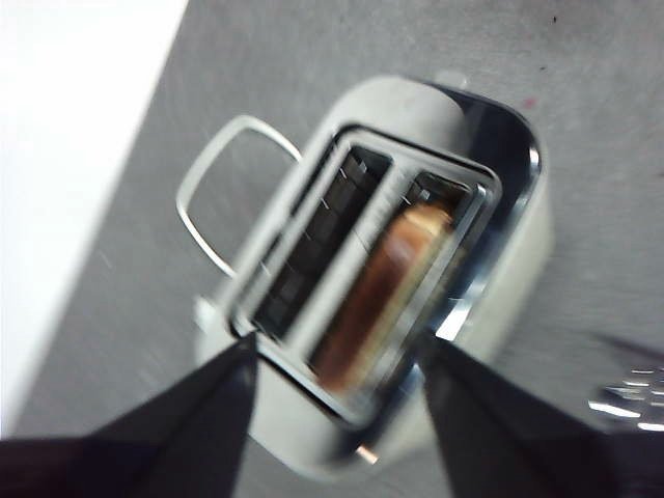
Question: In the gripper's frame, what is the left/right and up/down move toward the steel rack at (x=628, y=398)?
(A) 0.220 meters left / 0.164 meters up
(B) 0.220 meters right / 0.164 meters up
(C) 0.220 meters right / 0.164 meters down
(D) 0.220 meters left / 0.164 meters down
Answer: C

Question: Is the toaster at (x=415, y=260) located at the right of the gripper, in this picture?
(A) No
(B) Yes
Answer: B

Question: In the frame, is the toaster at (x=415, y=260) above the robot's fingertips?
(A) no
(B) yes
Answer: B

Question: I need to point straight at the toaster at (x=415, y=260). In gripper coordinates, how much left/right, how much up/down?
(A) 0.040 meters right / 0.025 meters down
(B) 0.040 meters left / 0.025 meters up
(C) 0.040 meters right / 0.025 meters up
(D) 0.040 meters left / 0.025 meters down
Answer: A

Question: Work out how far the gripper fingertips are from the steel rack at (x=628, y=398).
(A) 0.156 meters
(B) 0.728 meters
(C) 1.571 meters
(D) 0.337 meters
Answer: D

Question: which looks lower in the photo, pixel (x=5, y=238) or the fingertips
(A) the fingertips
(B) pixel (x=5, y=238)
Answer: A

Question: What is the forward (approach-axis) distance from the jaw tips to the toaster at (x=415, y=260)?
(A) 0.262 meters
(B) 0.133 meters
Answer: B

